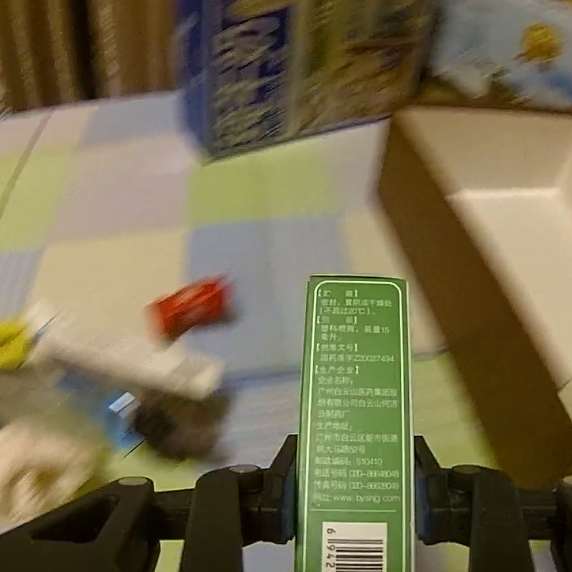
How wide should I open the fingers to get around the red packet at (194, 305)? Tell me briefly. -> It measures about 3.4 cm.
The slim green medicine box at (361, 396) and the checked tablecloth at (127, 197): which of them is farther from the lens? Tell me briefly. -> Farther: the checked tablecloth
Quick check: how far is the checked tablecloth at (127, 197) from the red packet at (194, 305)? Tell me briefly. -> Roughly 18.6 cm.
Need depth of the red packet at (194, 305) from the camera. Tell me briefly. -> 36.6 cm from the camera.
